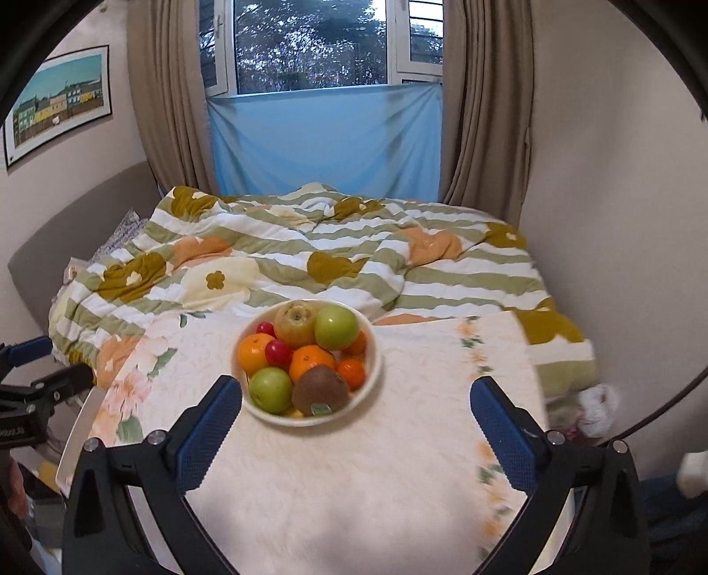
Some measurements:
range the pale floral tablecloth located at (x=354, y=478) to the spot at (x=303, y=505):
64 mm
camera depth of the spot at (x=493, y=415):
86 mm
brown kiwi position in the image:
(x=320, y=389)
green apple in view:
YES
